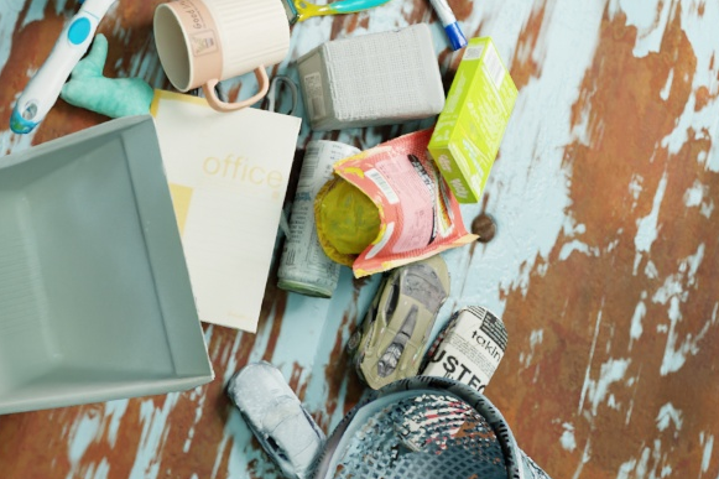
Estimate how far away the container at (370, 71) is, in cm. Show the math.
Edge pixels: (303, 94), (439, 70)
Physical size ≈ 13.6 cm
Apparent size = √((439 − 303)² + (94 − 70)²) = 138 px
Focal length ≈ 1140 px
Depth = focal length × physical size ÷ apparent size = 1140 × 13.6 ÷ 138 = 112.3 cm
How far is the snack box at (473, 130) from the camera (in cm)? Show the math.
Edge pixels: (497, 50), (448, 186)
Physical size ≈ 14.5 cm
Apparent size = √((497 − 448)² + (186 − 50)²) = 145 px
Depth = focal length × physical size ÷ apparent size = 1140 × 14.5 ÷ 145 = 114.0 cm
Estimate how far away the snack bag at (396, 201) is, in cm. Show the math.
Edge pixels: (320, 240), (452, 192)
Physical size ≈ 13.6 cm
Apparent size = √((452 − 320)² + (240 − 192)²) = 140 px
Depth = focal length × physical size ÷ apparent size = 1140 × 13.6 ÷ 140 = 110.7 cm
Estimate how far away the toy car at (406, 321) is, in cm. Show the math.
Edge pixels: (428, 258), (375, 388)
Physical size ≈ 13.9 cm
Apparent size = √((428 − 375)² + (388 − 258)²) = 140 px
Depth = focal length × physical size ÷ apparent size = 1140 × 13.9 ÷ 140 = 113.2 cm
